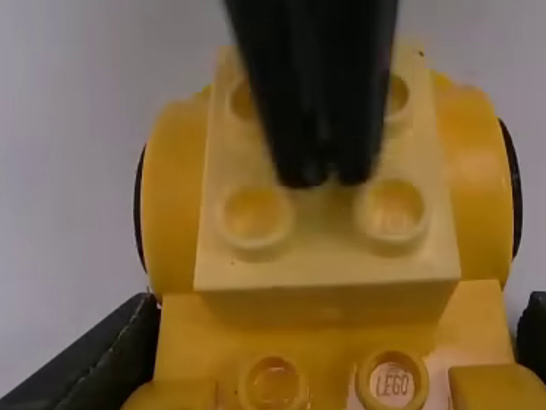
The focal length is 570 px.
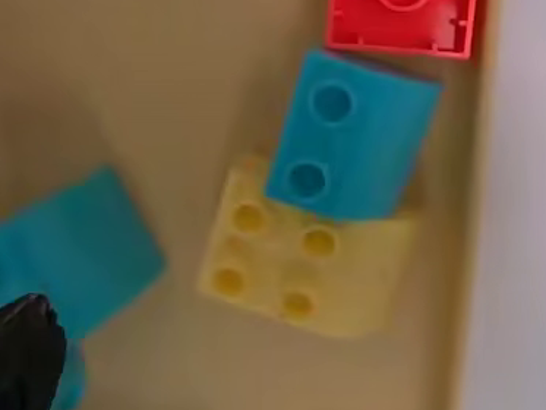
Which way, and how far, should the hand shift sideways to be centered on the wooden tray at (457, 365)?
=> right: 0.034 m
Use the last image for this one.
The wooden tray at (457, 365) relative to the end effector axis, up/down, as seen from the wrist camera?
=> down: 0.056 m
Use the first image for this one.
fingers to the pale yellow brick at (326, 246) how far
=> 0.029 m
